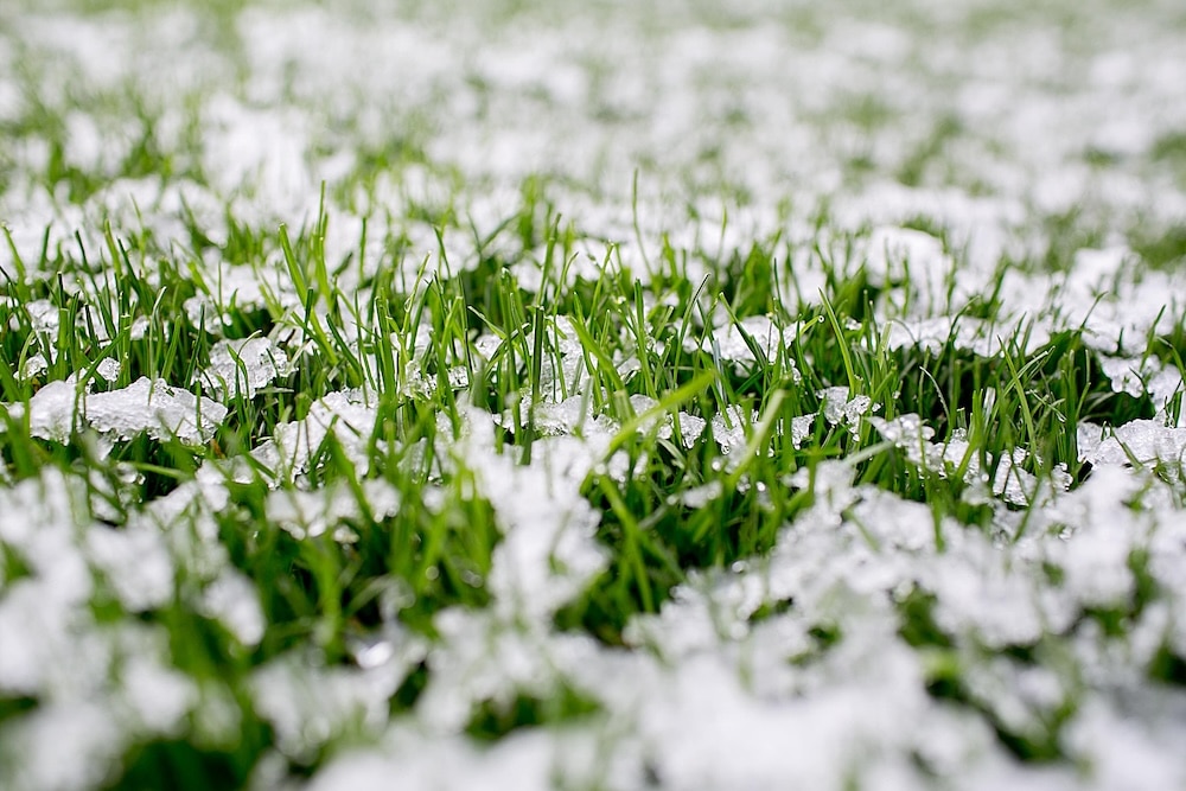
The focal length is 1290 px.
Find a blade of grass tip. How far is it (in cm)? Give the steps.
Position in the image: (540, 336)
Endpoints: (525, 461), (556, 215)
Apparent span = √((556 - 525)² + (461 - 215)²) = 248 px
Physical span ≈ 5.2 cm
Distance from the camera = focal length × physical span / apparent span = 1290 × 5.2 / 248 = 27.0 cm
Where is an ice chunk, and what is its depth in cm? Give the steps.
Position in the image: (122, 413)
Endpoints: (8, 408), (224, 415)
Apparent span = √((224 - 8)² + (415 - 408)²) = 216 px
Physical span ≈ 4.3 cm
Distance from the camera = focal length × physical span / apparent span = 1290 × 4.3 / 216 = 25.7 cm
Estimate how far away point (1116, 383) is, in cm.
29.8
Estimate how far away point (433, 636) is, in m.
0.212
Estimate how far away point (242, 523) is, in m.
0.234
